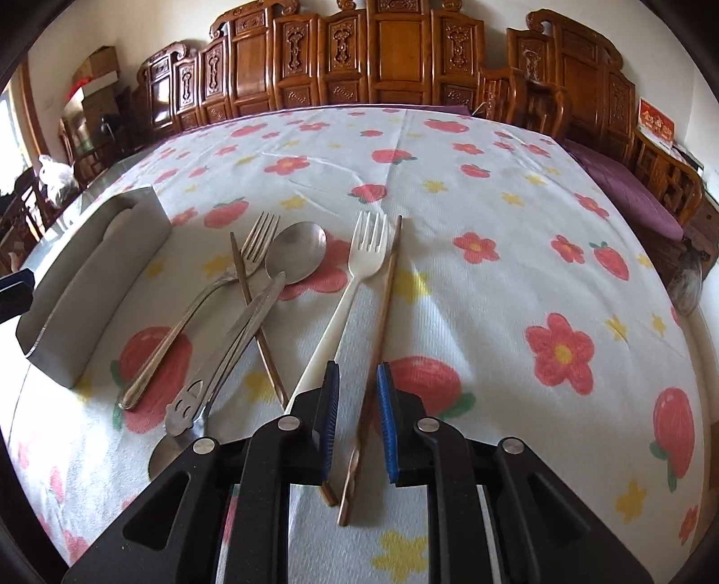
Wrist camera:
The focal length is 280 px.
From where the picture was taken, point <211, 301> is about 17cm away.
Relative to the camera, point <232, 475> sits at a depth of 6cm.
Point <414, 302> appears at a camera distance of 16cm.
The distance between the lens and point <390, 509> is 9cm.
